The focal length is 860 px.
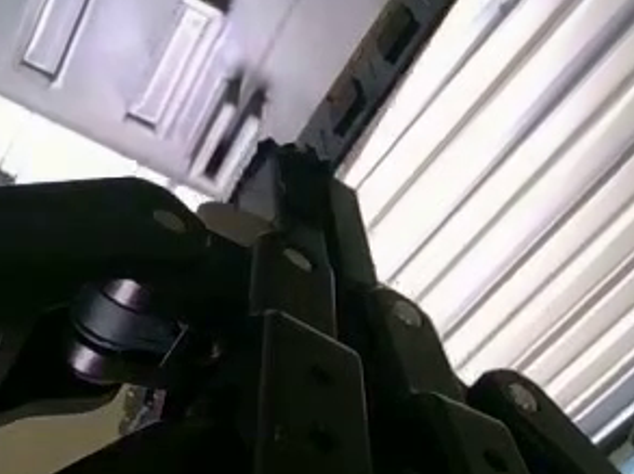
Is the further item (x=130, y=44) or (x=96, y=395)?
(x=130, y=44)

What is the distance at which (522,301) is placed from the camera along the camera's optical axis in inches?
15.22

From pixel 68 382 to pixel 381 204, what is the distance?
0.876 feet

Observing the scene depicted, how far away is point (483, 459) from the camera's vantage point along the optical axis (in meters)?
0.091

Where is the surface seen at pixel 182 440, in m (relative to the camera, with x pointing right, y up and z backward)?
(-0.013, -0.020, -0.085)

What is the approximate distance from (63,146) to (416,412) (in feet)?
0.918

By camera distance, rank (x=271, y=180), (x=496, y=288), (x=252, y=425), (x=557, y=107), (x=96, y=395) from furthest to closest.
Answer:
(x=496, y=288) → (x=557, y=107) → (x=271, y=180) → (x=96, y=395) → (x=252, y=425)

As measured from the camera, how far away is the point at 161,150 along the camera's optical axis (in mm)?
339

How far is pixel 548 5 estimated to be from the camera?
325 mm

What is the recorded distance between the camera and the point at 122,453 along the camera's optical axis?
0.263 ft

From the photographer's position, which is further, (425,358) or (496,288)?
(496,288)

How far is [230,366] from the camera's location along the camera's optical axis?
0.094 meters

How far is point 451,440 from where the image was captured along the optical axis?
0.092 metres

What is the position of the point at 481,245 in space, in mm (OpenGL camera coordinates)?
(70, -4, -373)

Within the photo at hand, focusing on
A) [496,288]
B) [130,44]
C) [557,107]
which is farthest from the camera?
[496,288]

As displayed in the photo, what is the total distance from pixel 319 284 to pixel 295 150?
5.1cm

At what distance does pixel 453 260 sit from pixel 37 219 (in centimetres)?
29.5

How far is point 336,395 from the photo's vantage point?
9.0 centimetres

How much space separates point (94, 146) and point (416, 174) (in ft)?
0.436

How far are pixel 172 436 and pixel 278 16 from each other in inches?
9.94

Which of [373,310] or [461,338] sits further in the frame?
[461,338]

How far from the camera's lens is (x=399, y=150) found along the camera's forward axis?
1.153 feet

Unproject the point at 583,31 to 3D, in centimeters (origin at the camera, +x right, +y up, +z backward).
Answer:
(10.0, 7.8, -33.0)
